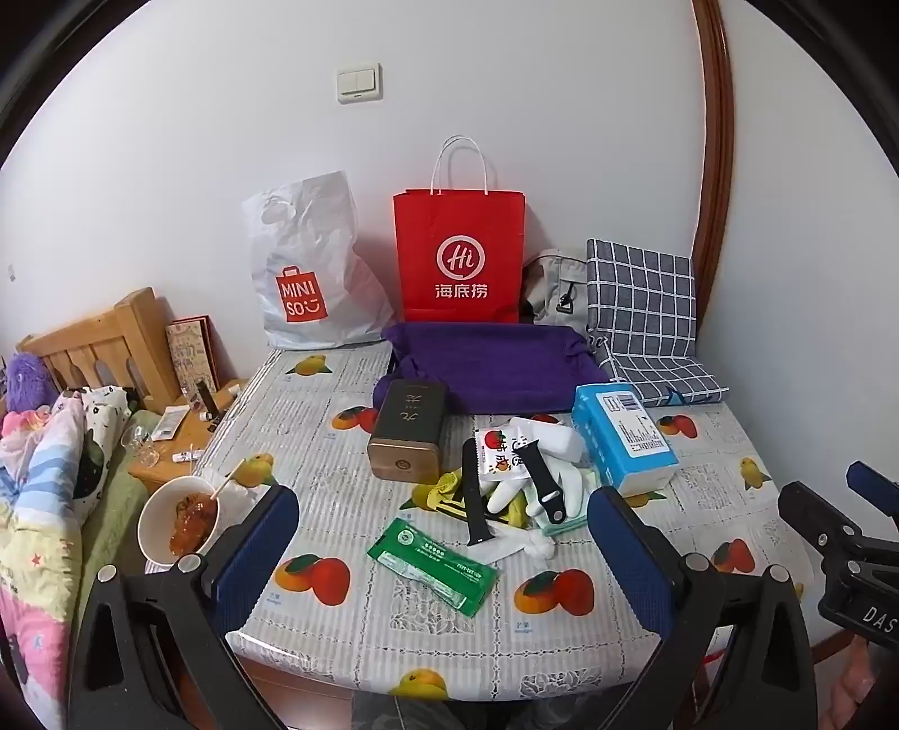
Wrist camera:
The blue tissue pack would fall on which page of a book spread, right or left, if the image is printed as-is? -> right
Turn the image a quarter turn anticlockwise: which of the blue tissue pack or the green packet near 433,563 is then nearer the left-hand edge? -> the blue tissue pack
